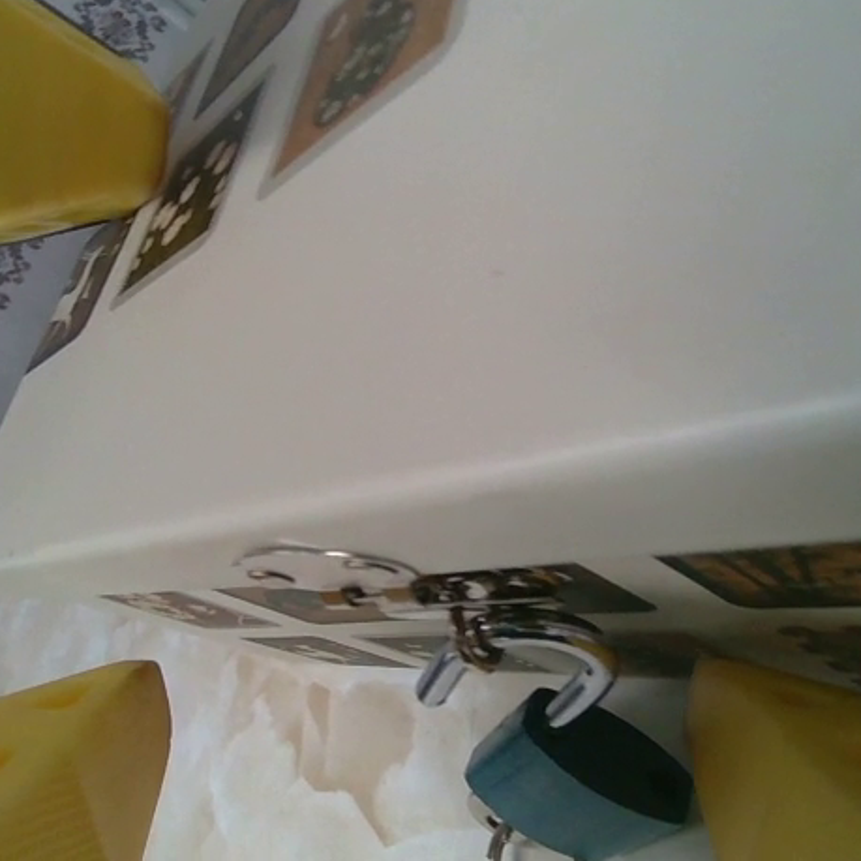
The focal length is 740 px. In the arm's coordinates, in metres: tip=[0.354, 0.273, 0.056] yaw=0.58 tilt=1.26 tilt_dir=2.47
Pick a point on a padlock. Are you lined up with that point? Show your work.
Padlock: at (578, 779)
Spot straight below the gripper: (508, 722)
Offset right in the picture ≈ 0.008 m
Offset up in the picture ≈ -0.009 m
Picture right, in the arm's axes = (cos(yaw), sin(yaw)) = (cos(0.58), sin(0.58)) = (0.836, 0.548)
Picture up, in the arm's axes = (-sin(yaw), cos(yaw)) = (-0.548, 0.836)
Move = offset right × picture right + offset up × picture up = 0.008 × (0.836, 0.548) + (-0.009) × (-0.548, 0.836) = (0.012, -0.003) m
Target = tip + move = (0.354, 0.273) + (0.012, -0.003) = (0.366, 0.270) m
Length of the move = √(0.012² + (-0.003)²) = 0.012 m
Lined up (within 0.02 m)? 0.012 < 0.02, so yes
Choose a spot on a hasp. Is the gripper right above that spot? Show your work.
Hasp: at (473, 589)
Spot straight below the gripper: (508, 722)
Offset right in the picture ≈ 0.022 m (measured in the arm's xy plane; from this camera angle, the point appears left of the landing spot)
Offset up in the picture ≈ 0.002 m
Picture right, in the arm's axes = (cos(yaw), sin(yaw)) = (cos(0.58), sin(0.58)) = (0.836, 0.548)
Picture up, in the arm's axes = (-sin(yaw), cos(yaw)) = (-0.548, 0.836)
Move = offset right × picture right + offset up × picture up = 0.022 × (0.836, 0.548) + 0.002 × (-0.548, 0.836) = (0.017, 0.014) m
Target = tip + move = (0.354, 0.273) + (0.017, 0.014) = (0.371, 0.287) m
Length of the move = √(0.017² + 0.014²) = 0.022 m
Lined up (within 0.02 m)? 0.022 ≥ 0.02, so no
